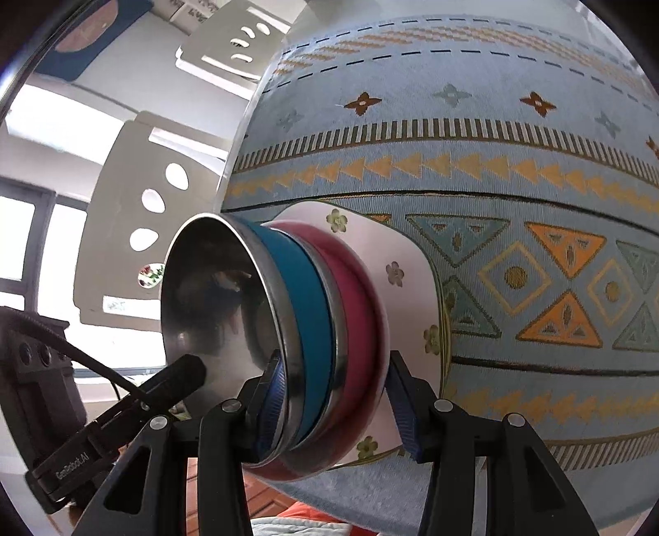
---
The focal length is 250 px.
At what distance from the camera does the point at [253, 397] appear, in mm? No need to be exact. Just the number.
84
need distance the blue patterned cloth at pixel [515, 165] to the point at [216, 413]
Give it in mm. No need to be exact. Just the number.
257
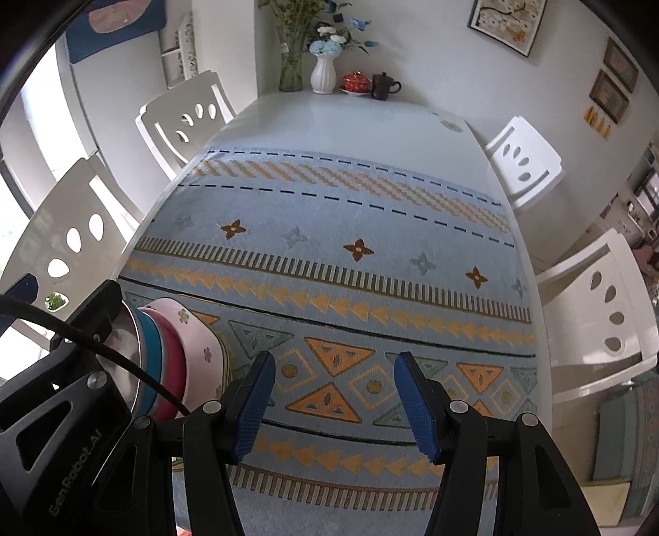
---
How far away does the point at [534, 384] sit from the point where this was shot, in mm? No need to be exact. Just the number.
286
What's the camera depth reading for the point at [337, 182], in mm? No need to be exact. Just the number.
449
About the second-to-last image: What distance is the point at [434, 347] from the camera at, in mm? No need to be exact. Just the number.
132
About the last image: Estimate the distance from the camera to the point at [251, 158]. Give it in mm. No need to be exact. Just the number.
475
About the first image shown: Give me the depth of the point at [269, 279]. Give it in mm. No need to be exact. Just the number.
80
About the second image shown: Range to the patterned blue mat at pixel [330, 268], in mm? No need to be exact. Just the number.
354
